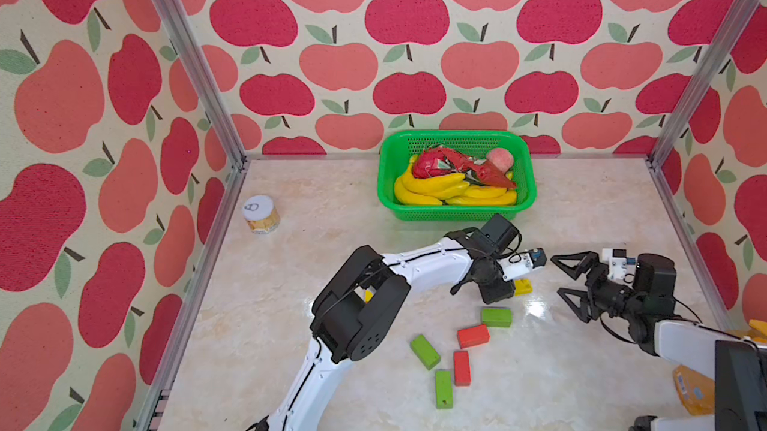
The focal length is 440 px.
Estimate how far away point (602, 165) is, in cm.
122.0
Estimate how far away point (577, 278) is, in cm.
81.3
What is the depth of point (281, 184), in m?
1.176
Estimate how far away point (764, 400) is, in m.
0.447
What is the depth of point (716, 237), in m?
1.018
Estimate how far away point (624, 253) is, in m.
0.881
